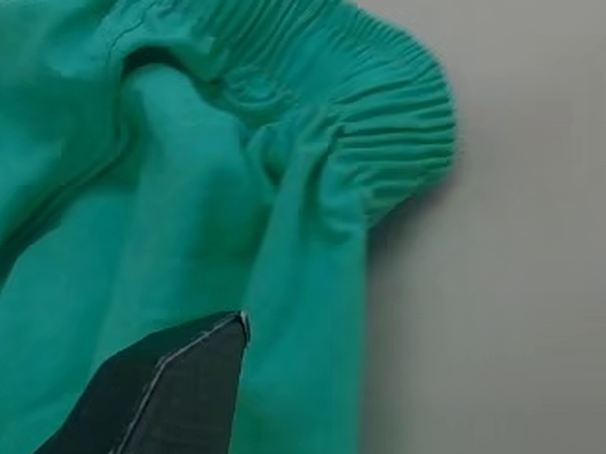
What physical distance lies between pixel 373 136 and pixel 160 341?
7.0 centimetres

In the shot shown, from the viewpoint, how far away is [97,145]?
0.549 feet

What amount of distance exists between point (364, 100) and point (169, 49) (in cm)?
4.3

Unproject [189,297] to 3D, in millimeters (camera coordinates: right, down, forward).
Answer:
(-21, 13, 141)

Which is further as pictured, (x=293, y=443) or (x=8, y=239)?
(x=8, y=239)

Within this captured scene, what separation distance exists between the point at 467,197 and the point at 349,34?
43 mm

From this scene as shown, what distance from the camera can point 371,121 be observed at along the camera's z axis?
143 millimetres

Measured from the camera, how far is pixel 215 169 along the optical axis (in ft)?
0.47

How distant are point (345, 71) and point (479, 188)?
39 millimetres

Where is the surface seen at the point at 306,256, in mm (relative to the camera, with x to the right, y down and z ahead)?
(1, 5, 133)

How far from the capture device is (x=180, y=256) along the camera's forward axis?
0.14m

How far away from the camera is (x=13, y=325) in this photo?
16.0 centimetres

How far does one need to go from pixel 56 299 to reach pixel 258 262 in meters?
0.05

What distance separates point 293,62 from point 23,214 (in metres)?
0.07

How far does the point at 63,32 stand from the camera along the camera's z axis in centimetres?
16.7

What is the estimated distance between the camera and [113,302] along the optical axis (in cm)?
14.7

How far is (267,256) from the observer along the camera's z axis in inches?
5.23

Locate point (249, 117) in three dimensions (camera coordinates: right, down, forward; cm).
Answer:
(-1.1, -2.2, 15.5)

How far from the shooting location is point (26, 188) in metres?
0.17

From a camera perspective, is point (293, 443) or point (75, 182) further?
point (75, 182)
